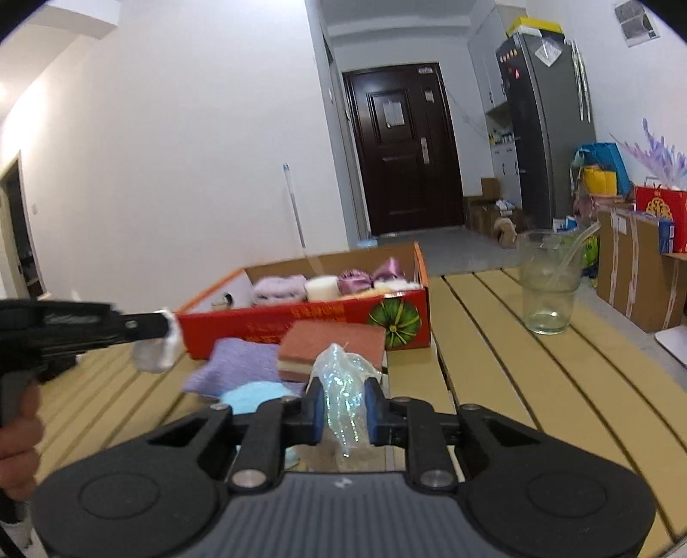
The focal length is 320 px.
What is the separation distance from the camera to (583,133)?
1556mm

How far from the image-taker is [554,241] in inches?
11.18

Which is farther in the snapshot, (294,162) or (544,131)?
(544,131)

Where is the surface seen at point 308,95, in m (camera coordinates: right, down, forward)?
(-0.182, -1.080, 1.334)

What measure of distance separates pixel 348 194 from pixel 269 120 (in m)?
0.67

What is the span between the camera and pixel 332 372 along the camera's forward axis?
14.2 cm

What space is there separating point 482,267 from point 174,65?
244.4 cm

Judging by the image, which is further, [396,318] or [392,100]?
[392,100]

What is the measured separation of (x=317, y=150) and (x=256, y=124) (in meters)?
0.36

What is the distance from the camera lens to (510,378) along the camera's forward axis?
10.42 inches

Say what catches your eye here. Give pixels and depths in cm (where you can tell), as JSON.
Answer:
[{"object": "iridescent clear plastic bag", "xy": [344, 378]}, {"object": "lilac cloth", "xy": [241, 365], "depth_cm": 31.4}, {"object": "red-brown sponge", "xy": [315, 337], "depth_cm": 31.0}, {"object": "straw", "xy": [575, 248], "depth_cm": 26.6}, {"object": "light blue cloth", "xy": [253, 397]}, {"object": "red cardboard box", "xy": [326, 316], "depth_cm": 33.8}]

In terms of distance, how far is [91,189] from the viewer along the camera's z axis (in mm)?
1614

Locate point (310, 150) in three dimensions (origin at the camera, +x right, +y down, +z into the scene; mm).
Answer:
(-173, -800, 1453)

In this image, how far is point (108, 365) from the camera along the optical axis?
1.434 ft

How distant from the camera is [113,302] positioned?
1953mm

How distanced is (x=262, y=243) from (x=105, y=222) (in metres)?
1.25

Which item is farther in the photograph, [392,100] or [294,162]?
[392,100]

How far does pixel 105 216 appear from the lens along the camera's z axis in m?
1.68
